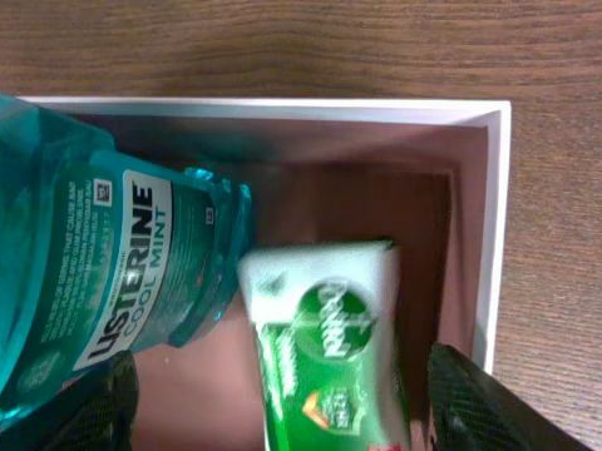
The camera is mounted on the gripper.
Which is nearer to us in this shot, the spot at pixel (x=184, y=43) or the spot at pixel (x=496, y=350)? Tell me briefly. The nearer one is the spot at pixel (x=496, y=350).
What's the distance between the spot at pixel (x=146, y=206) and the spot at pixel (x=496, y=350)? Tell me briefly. I get 15.0 centimetres.
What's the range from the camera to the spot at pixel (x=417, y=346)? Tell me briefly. About 17.9 centimetres from the camera.
